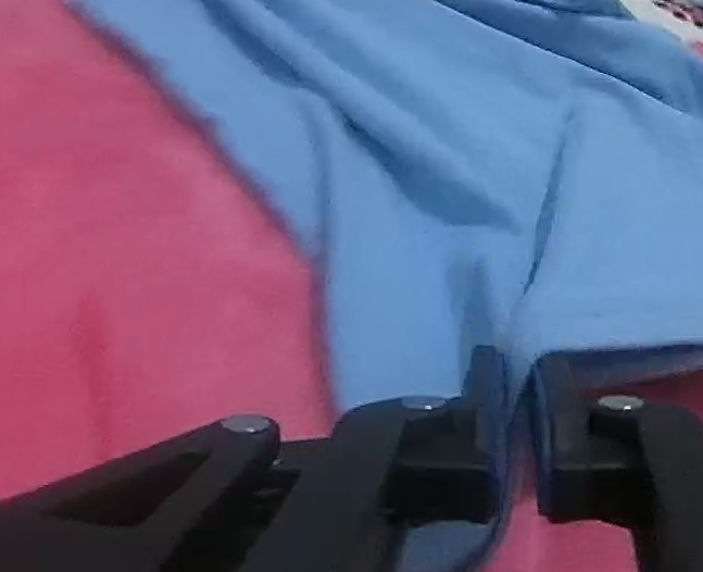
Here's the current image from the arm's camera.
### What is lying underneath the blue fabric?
The blue fabric is lying on a pinkish-red cloth surface.

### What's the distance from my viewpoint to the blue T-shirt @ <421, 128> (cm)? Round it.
28cm

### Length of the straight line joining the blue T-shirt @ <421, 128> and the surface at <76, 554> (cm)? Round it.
23cm

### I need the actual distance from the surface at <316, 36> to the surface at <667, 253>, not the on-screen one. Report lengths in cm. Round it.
17cm

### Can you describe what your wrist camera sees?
My black gripper is at a piece of light blue fabric, possibly a garment, spread over a pinkish-red cloth surface, with a bit of patterned material in the top right corner.

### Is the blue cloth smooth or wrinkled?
The blue cloth is wrinkled, with several creases and folds running through it.

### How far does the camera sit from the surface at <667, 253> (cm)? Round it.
22cm

